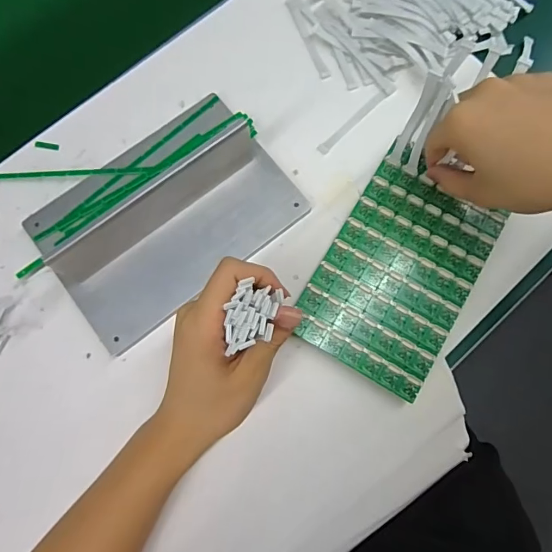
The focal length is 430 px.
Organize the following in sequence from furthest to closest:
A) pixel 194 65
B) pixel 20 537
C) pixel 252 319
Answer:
pixel 194 65, pixel 20 537, pixel 252 319

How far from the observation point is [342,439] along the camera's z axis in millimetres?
331

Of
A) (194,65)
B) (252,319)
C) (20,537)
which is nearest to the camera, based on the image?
(252,319)

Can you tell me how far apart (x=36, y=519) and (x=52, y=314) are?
14.9 cm

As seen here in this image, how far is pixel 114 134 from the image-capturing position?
1.265 feet

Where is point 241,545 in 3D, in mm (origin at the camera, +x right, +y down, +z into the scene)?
(-25, 194, 311)

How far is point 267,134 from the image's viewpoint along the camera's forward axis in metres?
0.39

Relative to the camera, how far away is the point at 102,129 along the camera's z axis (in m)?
0.39

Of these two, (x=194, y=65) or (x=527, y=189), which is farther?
(x=194, y=65)

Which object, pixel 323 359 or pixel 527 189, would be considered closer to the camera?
pixel 527 189

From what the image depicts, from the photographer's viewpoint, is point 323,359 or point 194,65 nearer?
point 323,359

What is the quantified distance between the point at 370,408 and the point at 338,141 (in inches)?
9.08

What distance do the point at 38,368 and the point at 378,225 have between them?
0.29 meters

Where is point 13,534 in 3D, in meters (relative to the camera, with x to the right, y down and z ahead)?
(-0.189, 0.187, 0.312)

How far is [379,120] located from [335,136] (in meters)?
0.04

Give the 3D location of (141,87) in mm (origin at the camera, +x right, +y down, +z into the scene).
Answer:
(-121, -169, 388)

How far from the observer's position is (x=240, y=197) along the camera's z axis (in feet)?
1.18

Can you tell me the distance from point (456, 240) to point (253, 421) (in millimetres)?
217

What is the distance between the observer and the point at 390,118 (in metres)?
0.39

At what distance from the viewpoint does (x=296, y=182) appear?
376 mm

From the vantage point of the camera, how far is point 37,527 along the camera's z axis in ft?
1.02

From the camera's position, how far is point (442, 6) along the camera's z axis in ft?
1.33

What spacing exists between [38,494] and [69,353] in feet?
0.34
